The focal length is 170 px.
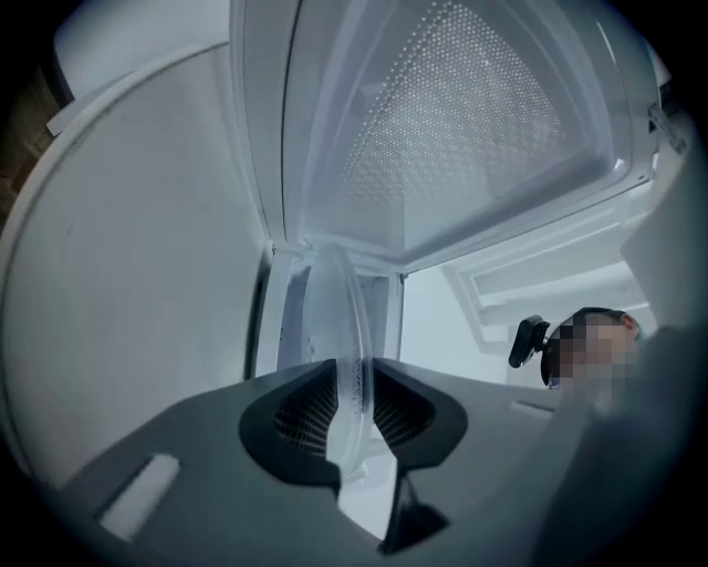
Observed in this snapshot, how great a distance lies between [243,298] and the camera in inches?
7.35

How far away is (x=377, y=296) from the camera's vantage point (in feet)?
1.07

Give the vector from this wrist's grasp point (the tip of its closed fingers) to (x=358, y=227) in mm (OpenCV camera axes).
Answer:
(0, -112, 68)

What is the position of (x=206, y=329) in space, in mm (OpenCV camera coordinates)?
(-113, 38, 103)

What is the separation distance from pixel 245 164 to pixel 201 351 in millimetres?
139

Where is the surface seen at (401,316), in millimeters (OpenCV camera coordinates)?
(89, 64, 292)

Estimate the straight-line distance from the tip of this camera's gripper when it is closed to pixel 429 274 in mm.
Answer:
834

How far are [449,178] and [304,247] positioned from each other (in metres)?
0.18

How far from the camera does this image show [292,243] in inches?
8.24

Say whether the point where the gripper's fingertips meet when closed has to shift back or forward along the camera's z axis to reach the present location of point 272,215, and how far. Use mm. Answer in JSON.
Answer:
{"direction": "forward", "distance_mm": 41}

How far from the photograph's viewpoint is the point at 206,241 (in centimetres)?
8.9

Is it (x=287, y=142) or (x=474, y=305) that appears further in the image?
(x=474, y=305)

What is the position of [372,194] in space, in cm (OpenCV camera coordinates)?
(1.6, -6.9, 12.4)

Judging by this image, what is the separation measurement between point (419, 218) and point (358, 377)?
14.2cm

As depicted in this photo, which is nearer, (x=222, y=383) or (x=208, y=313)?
(x=208, y=313)

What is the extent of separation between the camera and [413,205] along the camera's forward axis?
130 millimetres

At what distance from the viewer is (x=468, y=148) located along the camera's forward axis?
0.07m

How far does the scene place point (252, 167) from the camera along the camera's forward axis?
3.62 inches

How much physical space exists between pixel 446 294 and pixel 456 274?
17.8cm

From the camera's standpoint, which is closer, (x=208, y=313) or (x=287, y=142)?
(x=287, y=142)

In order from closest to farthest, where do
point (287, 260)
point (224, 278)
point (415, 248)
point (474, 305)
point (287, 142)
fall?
point (287, 142)
point (224, 278)
point (415, 248)
point (287, 260)
point (474, 305)

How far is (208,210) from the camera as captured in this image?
82 mm

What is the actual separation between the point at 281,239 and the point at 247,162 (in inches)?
4.75

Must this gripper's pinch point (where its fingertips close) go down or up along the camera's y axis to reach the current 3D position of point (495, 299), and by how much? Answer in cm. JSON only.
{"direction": "down", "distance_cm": 6.8}

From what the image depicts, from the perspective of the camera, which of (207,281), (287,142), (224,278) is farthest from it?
(224,278)

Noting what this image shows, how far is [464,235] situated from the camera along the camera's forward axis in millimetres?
147

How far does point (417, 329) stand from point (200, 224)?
813 mm
